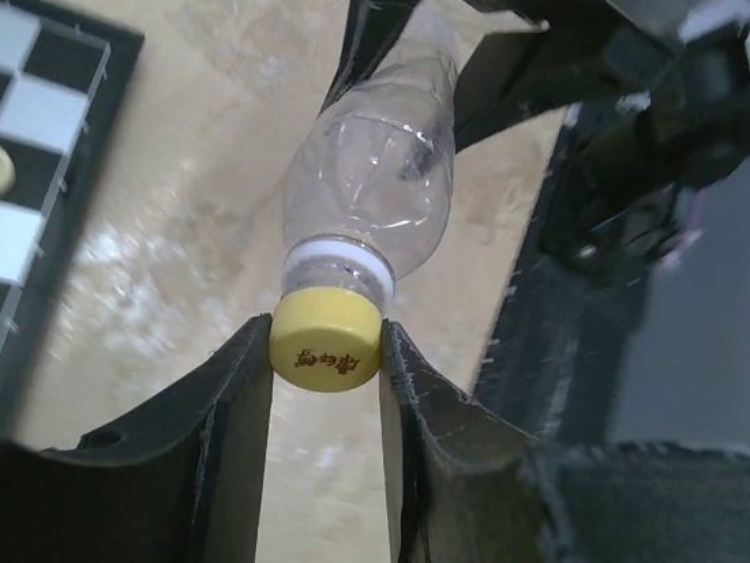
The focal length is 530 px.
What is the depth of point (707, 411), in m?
0.43
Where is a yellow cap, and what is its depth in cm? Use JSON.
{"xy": [325, 338], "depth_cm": 12.4}
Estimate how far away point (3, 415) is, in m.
0.23
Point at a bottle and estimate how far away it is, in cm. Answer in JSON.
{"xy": [370, 175], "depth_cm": 15.8}
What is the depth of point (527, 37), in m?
0.20
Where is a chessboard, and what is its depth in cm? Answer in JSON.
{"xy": [42, 71], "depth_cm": 28.0}
